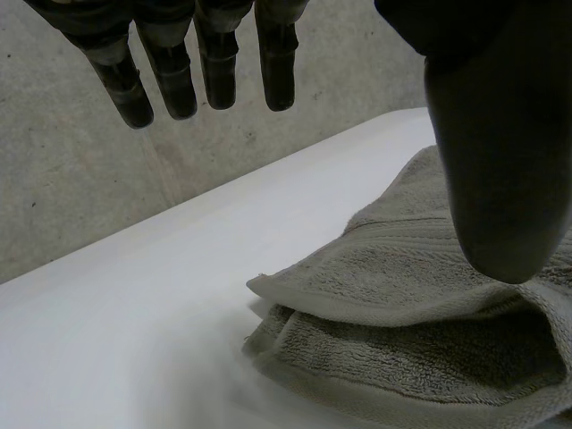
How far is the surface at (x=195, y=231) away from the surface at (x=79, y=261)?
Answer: 0.205 meters
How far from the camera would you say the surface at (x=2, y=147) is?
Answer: 0.542 meters
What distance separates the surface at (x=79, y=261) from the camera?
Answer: 0.570 meters
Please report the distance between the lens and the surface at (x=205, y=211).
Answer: 0.623 meters
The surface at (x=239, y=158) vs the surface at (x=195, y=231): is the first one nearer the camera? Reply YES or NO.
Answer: NO
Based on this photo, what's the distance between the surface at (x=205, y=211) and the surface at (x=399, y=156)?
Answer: 0.359 meters
